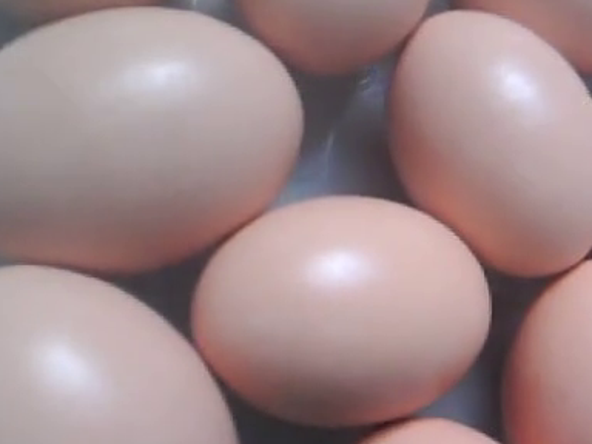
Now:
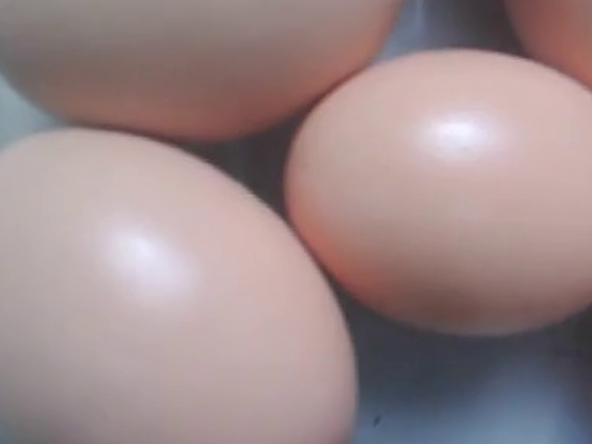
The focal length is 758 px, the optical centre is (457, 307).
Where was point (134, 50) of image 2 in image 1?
[67, 200]
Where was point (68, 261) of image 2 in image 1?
out of view
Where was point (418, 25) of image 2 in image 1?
[325, 174]
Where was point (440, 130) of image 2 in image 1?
[319, 261]
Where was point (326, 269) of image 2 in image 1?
[219, 377]
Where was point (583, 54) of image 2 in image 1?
[450, 205]
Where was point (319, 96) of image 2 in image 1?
[225, 235]
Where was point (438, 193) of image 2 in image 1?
[319, 318]
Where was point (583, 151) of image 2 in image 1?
[442, 285]
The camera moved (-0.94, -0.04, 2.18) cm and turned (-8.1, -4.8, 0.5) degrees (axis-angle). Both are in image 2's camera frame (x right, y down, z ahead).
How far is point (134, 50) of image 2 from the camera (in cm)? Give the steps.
Match in image 1: (67, 200)
Lens distortion: small
Without the rotation = (67, 200) rotated by (8.1, 4.8, -0.5) degrees = (133, 97)
Parallax in y = 97 - 50 = 47 px
Pixels from centre = 97 - 307 = -210 px
Depth = (focal length · move down - pixels from centre · move ahead) / parallax = (758 · (-0.04) - (-210) · 2.18) / 47 = (-30.32 - (-457.8)) / 47 = 427.48 / 47 = 9.1 cm
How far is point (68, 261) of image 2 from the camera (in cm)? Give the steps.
Match in image 1: out of view, so can't triangulate
Estimated depth ≈ 8.2 cm
